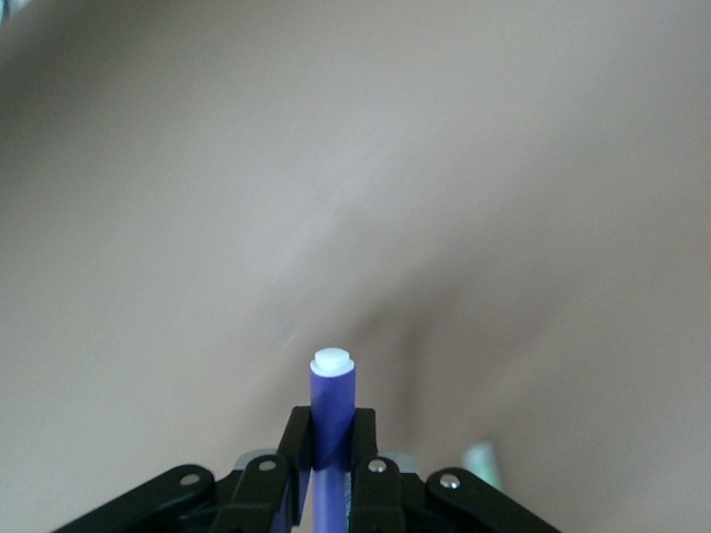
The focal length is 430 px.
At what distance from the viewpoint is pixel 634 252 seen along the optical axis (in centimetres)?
31.1

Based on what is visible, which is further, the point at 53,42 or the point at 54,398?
the point at 54,398

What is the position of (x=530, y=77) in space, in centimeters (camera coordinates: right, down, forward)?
(11.9, -13.5, 29.7)

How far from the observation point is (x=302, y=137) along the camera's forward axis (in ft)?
0.98

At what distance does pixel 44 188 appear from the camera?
0.30 metres

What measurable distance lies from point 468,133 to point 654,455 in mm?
283

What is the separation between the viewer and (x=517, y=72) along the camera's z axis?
0.972 ft

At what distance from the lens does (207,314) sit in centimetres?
30.9

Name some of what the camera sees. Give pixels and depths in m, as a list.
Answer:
- dark purple pen (331,405): 0.145 m

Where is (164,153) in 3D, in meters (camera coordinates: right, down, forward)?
(-0.134, -0.082, 0.297)

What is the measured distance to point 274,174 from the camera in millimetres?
300

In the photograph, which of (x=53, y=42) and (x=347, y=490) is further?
(x=53, y=42)

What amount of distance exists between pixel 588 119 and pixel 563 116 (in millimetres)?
18

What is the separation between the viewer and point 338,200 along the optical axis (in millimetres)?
303

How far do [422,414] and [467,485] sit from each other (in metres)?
0.22

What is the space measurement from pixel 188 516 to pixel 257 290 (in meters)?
0.21

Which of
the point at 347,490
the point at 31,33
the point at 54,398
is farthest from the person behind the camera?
the point at 54,398

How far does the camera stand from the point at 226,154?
29.8 cm
